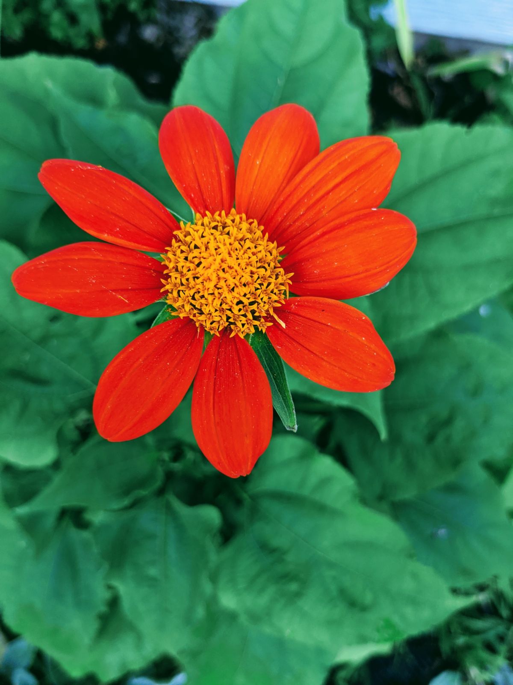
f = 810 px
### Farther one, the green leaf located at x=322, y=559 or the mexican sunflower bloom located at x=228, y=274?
green leaf

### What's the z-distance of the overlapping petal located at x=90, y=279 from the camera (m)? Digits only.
0.140

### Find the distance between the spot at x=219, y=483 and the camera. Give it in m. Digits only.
0.215

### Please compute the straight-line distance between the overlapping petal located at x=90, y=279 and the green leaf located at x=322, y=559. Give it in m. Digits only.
0.086

